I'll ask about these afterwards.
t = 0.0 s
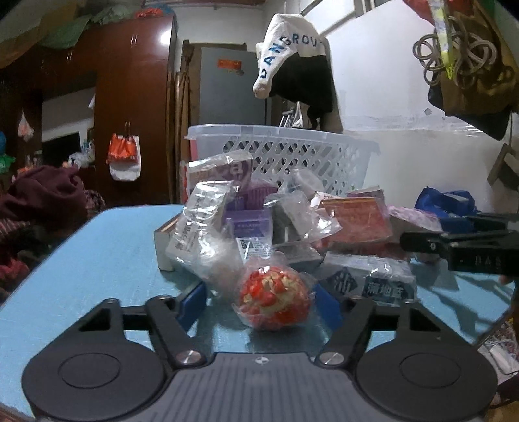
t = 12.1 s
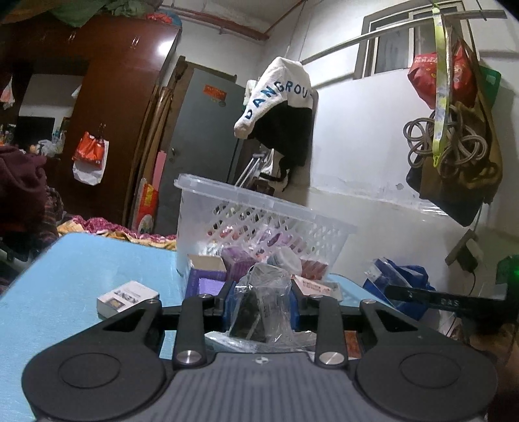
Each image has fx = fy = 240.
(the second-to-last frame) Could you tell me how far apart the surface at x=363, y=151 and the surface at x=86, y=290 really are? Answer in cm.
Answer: 37.8 cm
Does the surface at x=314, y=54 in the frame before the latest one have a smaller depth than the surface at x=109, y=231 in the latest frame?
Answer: No
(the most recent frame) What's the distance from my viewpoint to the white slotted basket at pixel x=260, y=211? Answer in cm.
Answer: 29.7 cm
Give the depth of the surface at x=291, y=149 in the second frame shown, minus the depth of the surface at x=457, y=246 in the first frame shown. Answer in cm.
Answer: 122.5 cm
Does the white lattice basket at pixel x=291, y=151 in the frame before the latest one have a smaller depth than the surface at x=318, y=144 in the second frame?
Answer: Yes
